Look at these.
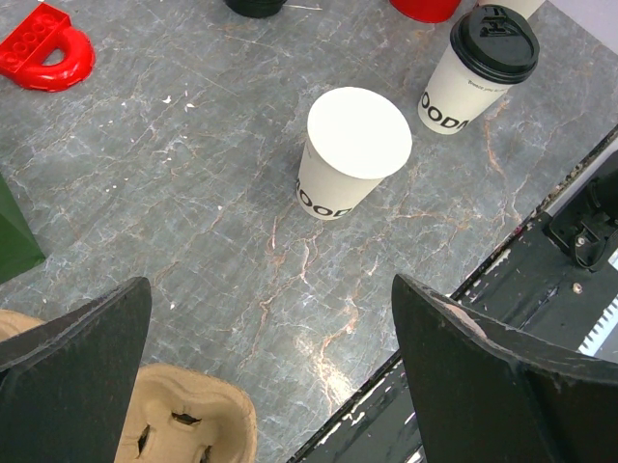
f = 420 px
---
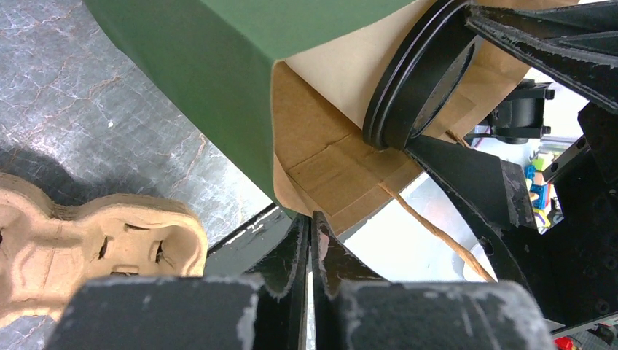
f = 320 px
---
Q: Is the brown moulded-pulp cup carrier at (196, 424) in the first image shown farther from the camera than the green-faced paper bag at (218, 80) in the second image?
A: yes
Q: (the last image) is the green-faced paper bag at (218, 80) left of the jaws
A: yes
